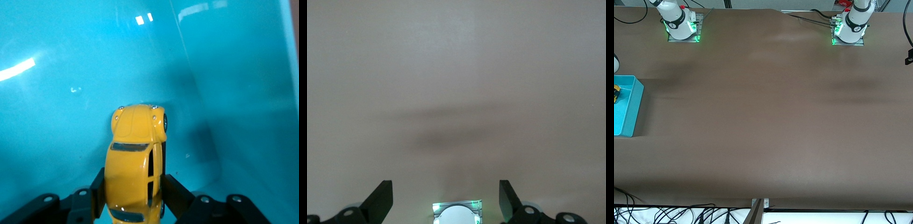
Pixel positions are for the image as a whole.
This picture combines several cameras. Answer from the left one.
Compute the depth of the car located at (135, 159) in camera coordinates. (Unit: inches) That's 4.9 in.
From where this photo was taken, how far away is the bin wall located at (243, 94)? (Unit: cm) I'd say 14.0 cm.
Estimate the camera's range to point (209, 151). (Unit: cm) It's about 20.9 cm away.
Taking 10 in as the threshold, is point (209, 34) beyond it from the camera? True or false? false
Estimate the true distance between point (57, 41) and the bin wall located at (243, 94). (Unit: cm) Around 16.1 cm, point to point.
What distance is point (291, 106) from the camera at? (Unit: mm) That's 108 mm.
